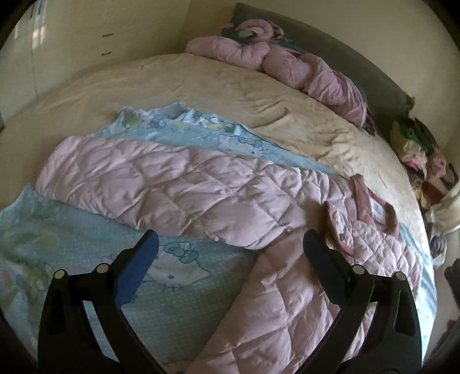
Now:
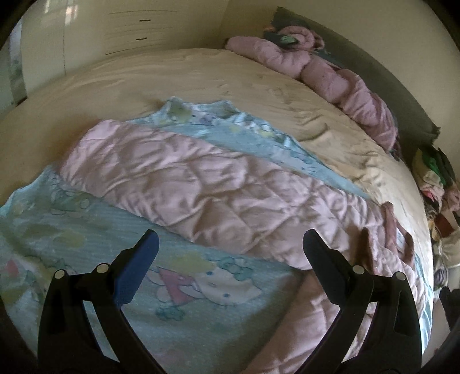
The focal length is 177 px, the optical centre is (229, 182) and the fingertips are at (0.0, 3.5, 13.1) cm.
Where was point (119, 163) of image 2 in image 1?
[79, 171]
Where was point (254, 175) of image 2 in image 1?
[193, 164]
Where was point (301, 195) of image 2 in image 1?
[243, 176]
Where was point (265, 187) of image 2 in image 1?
[203, 173]
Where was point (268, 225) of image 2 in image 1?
[202, 206]
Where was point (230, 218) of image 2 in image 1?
[165, 204]
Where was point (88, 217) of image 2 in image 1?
[59, 220]
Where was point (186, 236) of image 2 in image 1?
[132, 225]
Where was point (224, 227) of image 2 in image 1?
[160, 213]
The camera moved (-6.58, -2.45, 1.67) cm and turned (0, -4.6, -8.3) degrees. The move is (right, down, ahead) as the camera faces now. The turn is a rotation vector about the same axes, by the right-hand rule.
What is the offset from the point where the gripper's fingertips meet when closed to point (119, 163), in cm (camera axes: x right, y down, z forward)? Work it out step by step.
In image 1: (79, 171)
Lens distortion: too large to triangulate
Estimated depth ≈ 20.0 cm
Right of the camera ≈ -14.5 cm
Down from the camera ≈ -2.6 cm
From the fingertips = (right, down, depth) − fingertips = (-14.5, -2.6, 20.0) − (0.0, 3.5, 13.1) = (-14.5, -6.1, 6.9) cm
Between the fingers? no
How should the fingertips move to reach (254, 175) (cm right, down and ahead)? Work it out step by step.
In image 1: (193, 164)
Lens distortion: small
With the camera's turn undone = (193, 164) rotated by (0, 4.6, 8.3) degrees = (210, 160)
Disparity in x = 210 − 254 = -44 px
Pixels from centre = 210 − 229 = -19 px
Depth = (focal length × move right − pixels from centre × move ahead) ÷ disparity = (177 × (-6.58) − (-19) × 1.67) ÷ (-44) = (-1164.66 − (-31.73)) ÷ (-44) = -1132.93 ÷ (-44) = 25.7 cm
Right of the camera = (x − centre x) × depth ÷ focal length = (254 − 229) × 25.7 ÷ 177 = 3.6 cm
Down from the camera = (y − centre y) × depth ÷ focal length = (175 − 182) × 25.7 ÷ 177 = -1.0 cm
From the fingertips = (right, down, depth) − fingertips = (3.6, -1.0, 25.7) − (0.0, 3.5, 13.1) = (3.6, -4.5, 12.6) cm
Between the fingers? no
